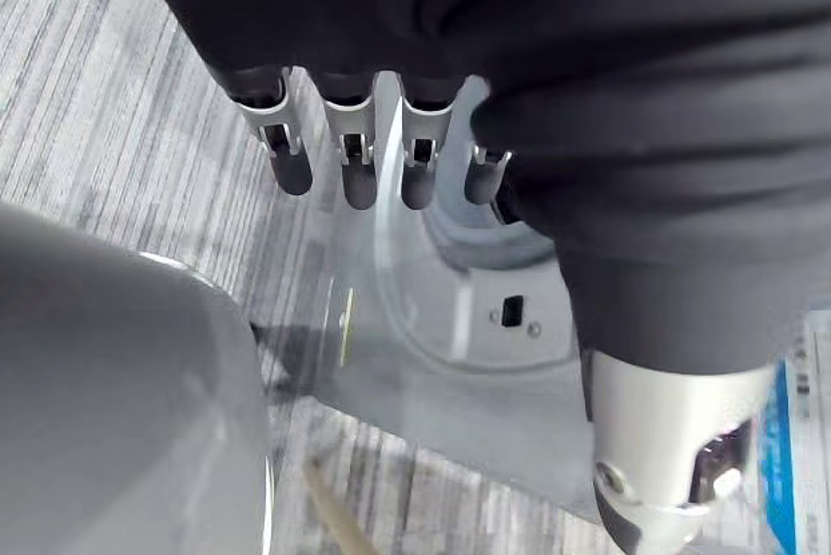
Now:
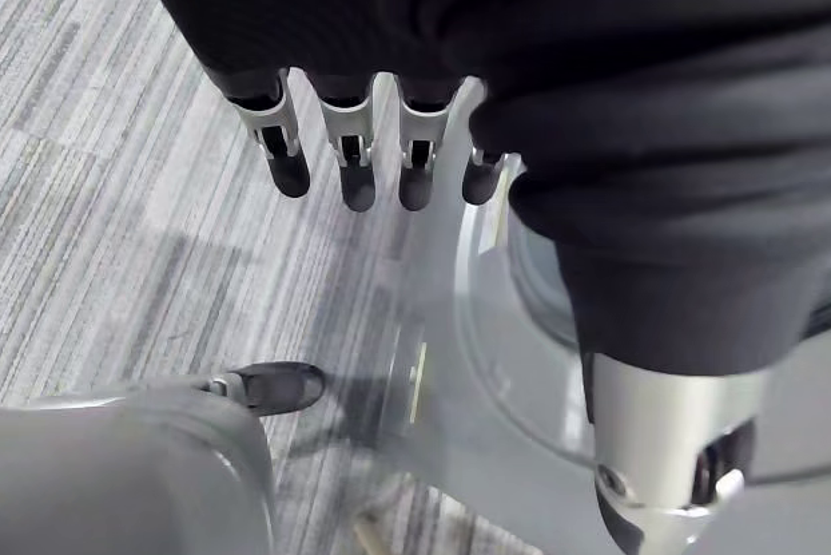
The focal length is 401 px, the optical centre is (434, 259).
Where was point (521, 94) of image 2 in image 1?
on the gripper
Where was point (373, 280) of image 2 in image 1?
[305, 233]
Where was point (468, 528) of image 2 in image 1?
[409, 464]
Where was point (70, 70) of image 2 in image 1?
out of view
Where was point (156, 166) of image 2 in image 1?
[56, 116]
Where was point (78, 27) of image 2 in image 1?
out of view
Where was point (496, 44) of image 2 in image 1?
on the gripper
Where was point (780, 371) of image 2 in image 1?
hidden
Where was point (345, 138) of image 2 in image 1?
on the gripper
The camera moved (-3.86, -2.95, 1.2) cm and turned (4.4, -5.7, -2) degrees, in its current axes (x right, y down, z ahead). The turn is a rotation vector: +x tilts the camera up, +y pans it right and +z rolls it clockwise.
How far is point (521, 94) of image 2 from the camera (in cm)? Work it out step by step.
In image 1: it moves with the camera, so can't triangulate
Estimated depth ≈ 5.5 cm
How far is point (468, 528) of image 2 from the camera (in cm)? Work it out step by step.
In image 1: (409, 464)
Lens distortion: small
Without the rotation = (409, 464) rotated by (-4.4, 5.7, 2) degrees = (441, 504)
Disparity in x = 441 - 468 = -27 px
Pixels from centre = 441 - 434 = 7 px
Depth = (focal length · move right - pixels from centre · move ahead) / disparity = (401 · (-3.86) - 7 · 1.2) / (-27) = (-1547.86 - 8.4) / (-27) = -1556.26 / (-27) = 57.6 cm
